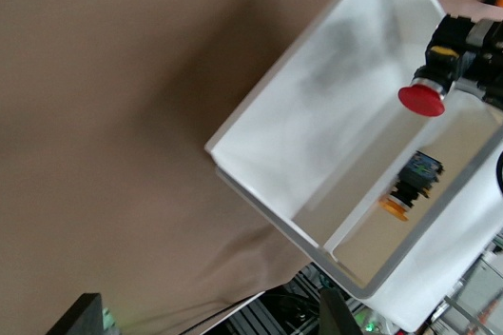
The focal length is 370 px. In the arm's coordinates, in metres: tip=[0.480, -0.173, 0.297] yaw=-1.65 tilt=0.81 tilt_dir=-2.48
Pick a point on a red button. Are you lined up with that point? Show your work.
Red button: at (418, 98)
Spot straight below the gripper: (45, 75)
Error right in the image: about 0.275 m
Error up in the image: about -0.018 m
Image right, in the arm's axes = (cos(yaw), sin(yaw)) = (cos(-1.65), sin(-1.65)) = (-0.079, -0.997)
Image up, in the arm's axes = (-sin(yaw), cos(yaw)) = (0.997, -0.079)
Move = error right * image right + error up * image up = 0.275 * (-0.079, -0.997) + (-0.018) * (0.997, -0.079) = (-0.040, -0.273) m
Goal = tip + move = (0.480, -0.173) + (-0.040, -0.273) = (0.440, -0.446) m
Distance to move = sqrt((-0.040)^2 + (-0.273)^2) = 0.276 m
Lined up (within 0.02 m)? 0.276 >= 0.02, so no
